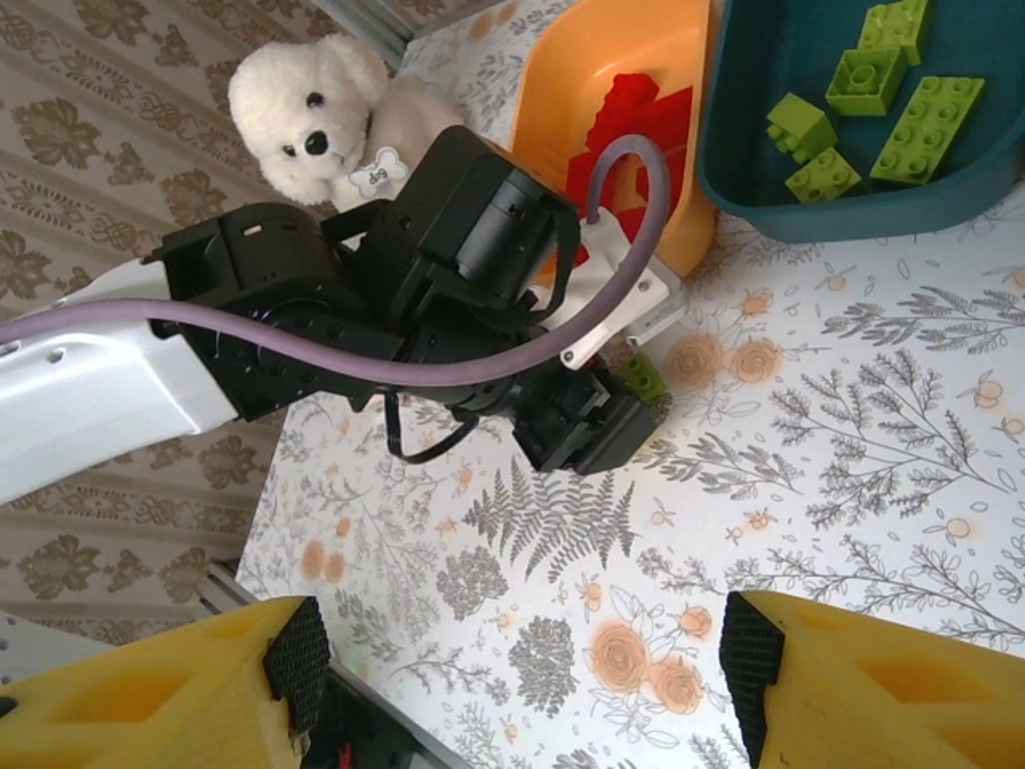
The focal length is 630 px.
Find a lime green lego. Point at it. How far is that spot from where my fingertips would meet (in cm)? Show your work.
Where the fingertips would meet: at (525, 622), depth ≈ 9.3 cm
Lime green lego: at (940, 103), depth ≈ 34.5 cm
Ahead = object depth - fingertip depth = 34.5 - 9.3 = 25.2 cm
Right of the fingertips ≈ 23.5 cm
Down from the fingertips ≈ -19.2 cm
Distance = √(ahead² + right² + down²) = √(25.2² + 23.5² + (-19.2)²) = 39.4 cm
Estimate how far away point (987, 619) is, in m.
0.282
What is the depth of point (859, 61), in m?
0.374
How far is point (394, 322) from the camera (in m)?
0.257
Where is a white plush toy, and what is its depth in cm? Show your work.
Position in the image: (337, 132)
Edge pixels: (277, 188), (377, 56)
Size in pixels = √((377 - 277)² + (188 - 56)²) = 166 px
Real size ≈ 14.8 cm
Distance = focal length · real size / size in pixels = 630 · 14.8 / 166 = 56.2 cm
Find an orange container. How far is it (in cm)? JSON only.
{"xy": [599, 40], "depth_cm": 51.5}
